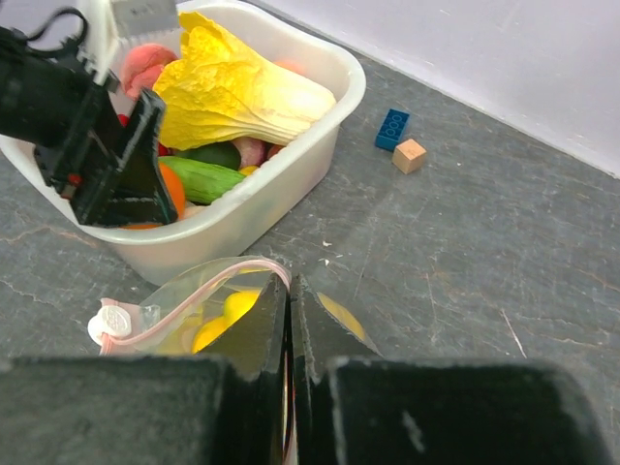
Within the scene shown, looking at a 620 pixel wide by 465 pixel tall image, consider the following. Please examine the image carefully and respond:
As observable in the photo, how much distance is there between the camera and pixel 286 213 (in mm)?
527

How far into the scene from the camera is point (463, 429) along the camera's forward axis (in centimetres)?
3.1

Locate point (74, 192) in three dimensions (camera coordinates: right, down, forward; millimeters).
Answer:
(-163, -28, 282)

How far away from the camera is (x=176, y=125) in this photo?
40.9 cm

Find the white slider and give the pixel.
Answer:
(110, 324)

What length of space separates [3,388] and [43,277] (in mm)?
517

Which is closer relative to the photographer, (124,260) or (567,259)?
(124,260)

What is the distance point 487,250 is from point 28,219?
0.567m

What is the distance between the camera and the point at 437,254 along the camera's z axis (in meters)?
0.506

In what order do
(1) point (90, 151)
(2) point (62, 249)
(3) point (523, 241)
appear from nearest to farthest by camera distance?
1. (1) point (90, 151)
2. (2) point (62, 249)
3. (3) point (523, 241)

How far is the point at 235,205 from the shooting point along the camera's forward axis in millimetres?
346

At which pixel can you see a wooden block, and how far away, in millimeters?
(409, 155), 556 millimeters

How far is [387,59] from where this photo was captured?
0.730 m

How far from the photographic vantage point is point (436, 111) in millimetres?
652

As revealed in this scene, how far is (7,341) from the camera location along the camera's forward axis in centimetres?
42.1

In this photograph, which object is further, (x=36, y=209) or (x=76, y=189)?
(x=36, y=209)

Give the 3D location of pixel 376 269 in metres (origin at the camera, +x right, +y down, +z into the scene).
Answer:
(0.077, 0.043, 0.489)

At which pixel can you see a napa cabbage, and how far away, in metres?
(233, 92), 0.401 metres

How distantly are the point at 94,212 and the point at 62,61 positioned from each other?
0.336ft

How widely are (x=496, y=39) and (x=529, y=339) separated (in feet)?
1.379

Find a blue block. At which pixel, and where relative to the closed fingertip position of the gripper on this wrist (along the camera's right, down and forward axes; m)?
[392,128], offset (0.124, -0.164, 0.445)
